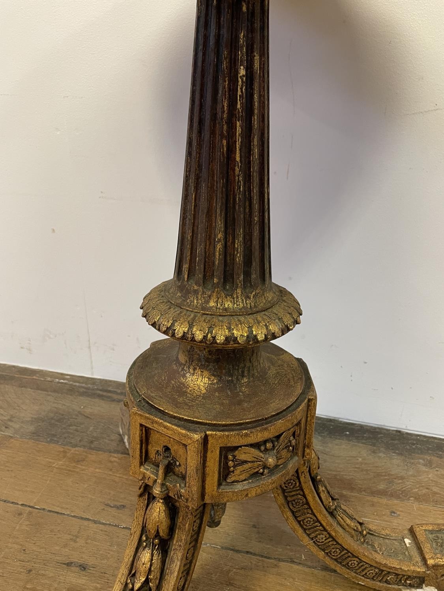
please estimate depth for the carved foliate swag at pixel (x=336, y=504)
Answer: 78.8 cm
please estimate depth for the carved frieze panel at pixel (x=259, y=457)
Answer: 67.6 cm
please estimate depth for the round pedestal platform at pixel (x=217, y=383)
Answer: 70.7 cm
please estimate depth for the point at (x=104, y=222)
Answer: 100.5 cm
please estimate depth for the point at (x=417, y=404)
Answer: 101.9 cm
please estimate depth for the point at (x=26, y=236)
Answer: 104.5 cm
